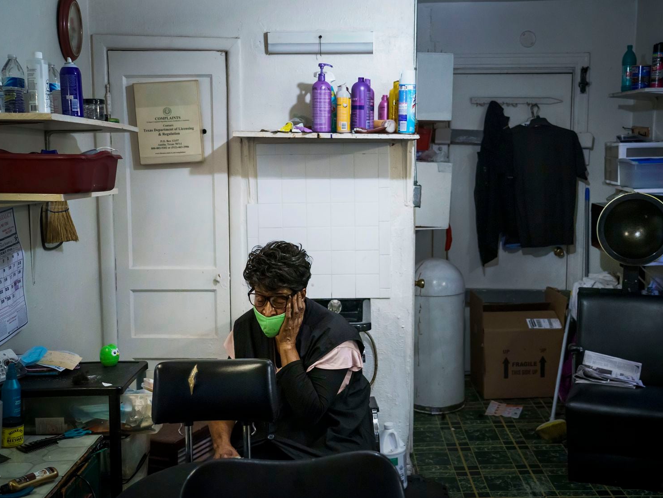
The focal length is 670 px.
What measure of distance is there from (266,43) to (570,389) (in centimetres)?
224

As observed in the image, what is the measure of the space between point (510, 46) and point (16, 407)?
12.4 ft

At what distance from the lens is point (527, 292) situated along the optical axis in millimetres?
4751

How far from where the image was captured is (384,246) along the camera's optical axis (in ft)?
10.6

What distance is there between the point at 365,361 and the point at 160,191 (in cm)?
129

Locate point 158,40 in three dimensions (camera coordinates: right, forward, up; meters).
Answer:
(-0.79, 3.11, 0.96)

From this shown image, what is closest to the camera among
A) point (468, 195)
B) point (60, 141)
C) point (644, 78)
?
point (60, 141)

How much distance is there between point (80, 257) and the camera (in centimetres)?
303

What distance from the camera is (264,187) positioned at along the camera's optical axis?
3.20 metres

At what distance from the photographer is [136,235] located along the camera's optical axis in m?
3.23

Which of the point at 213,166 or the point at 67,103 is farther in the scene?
the point at 213,166

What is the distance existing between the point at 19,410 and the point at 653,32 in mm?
4039

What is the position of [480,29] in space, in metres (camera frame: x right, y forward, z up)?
(1.01, 4.56, 1.49)

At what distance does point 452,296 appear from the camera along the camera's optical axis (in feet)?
13.5

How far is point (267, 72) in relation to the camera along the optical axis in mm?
3144

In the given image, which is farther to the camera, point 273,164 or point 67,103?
point 273,164

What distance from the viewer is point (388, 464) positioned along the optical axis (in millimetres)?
1349

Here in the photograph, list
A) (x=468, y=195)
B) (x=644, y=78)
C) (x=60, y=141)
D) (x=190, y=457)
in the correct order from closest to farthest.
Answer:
(x=190, y=457) < (x=60, y=141) < (x=644, y=78) < (x=468, y=195)

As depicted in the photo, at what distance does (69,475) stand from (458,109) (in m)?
3.54

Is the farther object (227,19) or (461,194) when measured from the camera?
(461,194)

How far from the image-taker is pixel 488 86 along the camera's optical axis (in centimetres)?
462

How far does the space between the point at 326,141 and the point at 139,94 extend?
89 cm

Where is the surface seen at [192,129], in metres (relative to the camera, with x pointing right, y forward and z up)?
(-0.64, 3.14, 0.55)
